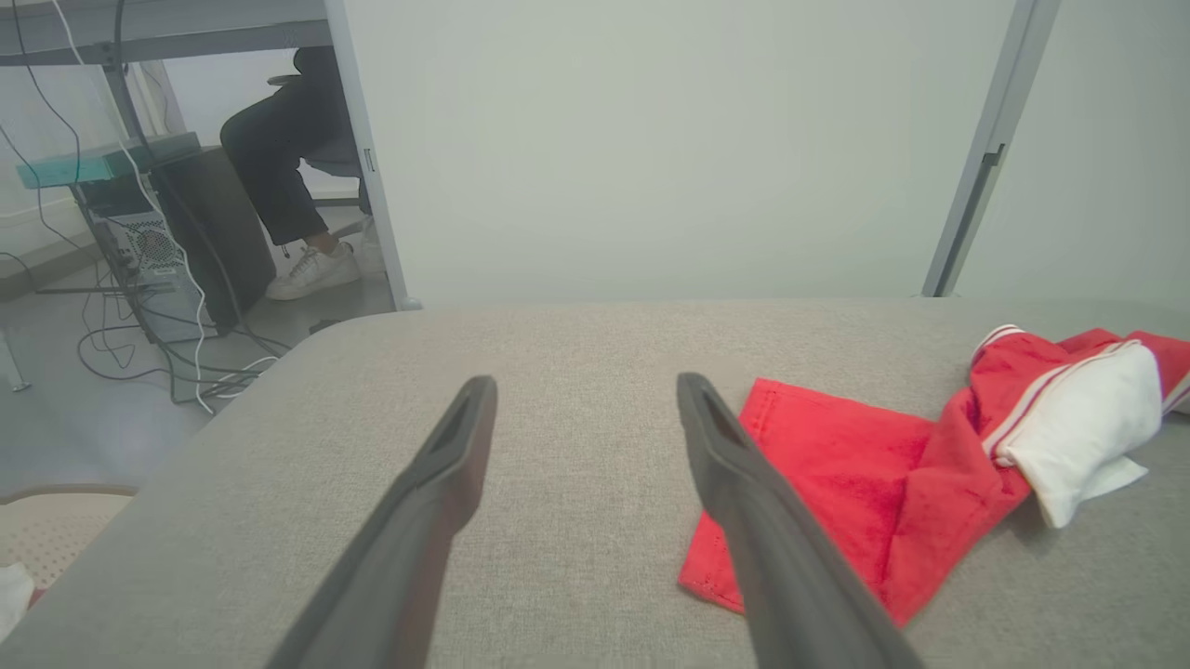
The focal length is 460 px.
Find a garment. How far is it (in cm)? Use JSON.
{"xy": [295, 119], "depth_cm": 133.1}
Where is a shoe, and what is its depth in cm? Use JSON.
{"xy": [323, 270], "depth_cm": 156.0}
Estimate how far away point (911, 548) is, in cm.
22.0
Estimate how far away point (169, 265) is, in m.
1.129
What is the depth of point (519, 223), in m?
0.785
